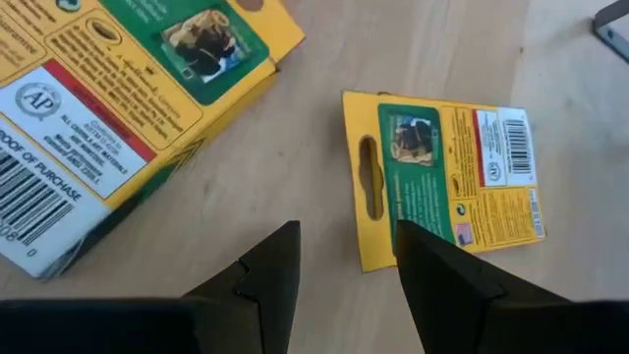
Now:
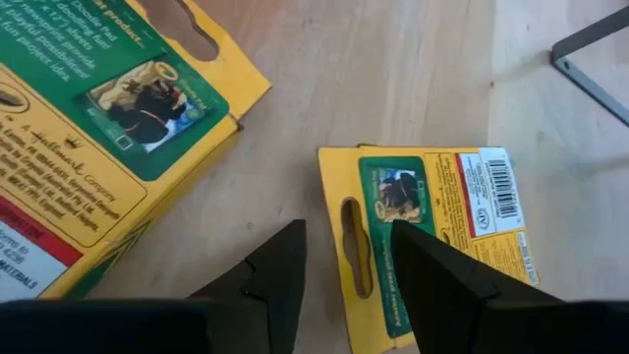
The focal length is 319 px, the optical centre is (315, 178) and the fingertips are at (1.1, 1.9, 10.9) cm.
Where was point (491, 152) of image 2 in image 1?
[510, 112]
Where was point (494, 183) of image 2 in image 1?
[509, 141]
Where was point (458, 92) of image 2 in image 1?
[485, 55]
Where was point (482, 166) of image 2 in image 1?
[498, 124]
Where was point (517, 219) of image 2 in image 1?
[529, 177]
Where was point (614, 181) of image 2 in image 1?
out of view
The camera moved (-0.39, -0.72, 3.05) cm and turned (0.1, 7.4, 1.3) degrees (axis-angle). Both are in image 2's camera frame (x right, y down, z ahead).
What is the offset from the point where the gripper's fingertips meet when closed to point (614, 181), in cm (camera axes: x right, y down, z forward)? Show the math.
Match in image 1: out of view, so can't triangulate
Estimated depth ~ 24.1 cm
Right of the camera ~ 22.8 cm
Down from the camera ~ 0.2 cm
From the fingertips = (right, down, depth) - fingertips = (22.8, 0.2, 24.1) - (1.1, 1.9, 10.9) = (21.7, -1.7, 13.2) cm
If I closed now, would that point be between the fingertips? no
